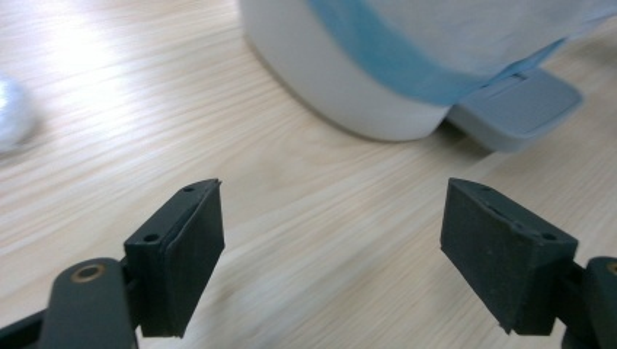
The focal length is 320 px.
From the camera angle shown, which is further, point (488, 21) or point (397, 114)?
point (397, 114)

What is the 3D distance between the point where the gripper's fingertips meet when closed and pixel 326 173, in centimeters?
4.5

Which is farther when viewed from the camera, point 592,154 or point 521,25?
point 592,154

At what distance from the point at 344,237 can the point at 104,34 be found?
0.669ft

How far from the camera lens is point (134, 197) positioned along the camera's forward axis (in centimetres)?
13.9

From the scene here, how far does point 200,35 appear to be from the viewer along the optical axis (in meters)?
0.217

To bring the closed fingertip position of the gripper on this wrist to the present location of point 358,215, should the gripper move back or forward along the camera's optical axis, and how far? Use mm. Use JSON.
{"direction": "forward", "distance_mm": 32}

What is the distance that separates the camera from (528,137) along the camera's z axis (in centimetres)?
14.3

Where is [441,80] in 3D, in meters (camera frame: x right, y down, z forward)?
(0.052, -0.037, 0.123)

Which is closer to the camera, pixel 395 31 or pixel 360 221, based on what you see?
pixel 395 31

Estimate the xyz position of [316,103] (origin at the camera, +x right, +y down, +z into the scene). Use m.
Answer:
(0.004, -0.039, 0.173)

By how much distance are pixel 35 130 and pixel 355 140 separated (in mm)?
162

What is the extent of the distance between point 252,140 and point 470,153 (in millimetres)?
121

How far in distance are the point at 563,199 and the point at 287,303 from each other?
15.2cm

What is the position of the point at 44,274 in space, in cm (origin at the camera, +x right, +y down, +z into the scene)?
(-9.8, 3.7, 11.7)

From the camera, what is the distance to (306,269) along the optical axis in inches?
5.05

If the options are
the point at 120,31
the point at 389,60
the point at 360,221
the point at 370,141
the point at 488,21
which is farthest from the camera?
the point at 120,31

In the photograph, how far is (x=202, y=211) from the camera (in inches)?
3.25

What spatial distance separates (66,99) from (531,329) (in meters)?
0.218

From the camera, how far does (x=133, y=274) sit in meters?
0.065

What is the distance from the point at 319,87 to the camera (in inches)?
6.45

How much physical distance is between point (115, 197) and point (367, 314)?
11.7 cm

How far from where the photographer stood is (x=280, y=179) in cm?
15.3

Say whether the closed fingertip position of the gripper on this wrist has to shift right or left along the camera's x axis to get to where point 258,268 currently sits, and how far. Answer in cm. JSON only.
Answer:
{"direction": "left", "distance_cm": 3.0}

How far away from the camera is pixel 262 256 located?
12.9 centimetres

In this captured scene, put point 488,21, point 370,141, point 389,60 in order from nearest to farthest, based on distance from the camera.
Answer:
point 488,21
point 389,60
point 370,141

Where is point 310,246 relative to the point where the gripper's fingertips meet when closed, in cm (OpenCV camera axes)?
(-0.9, 2.3, 2.1)
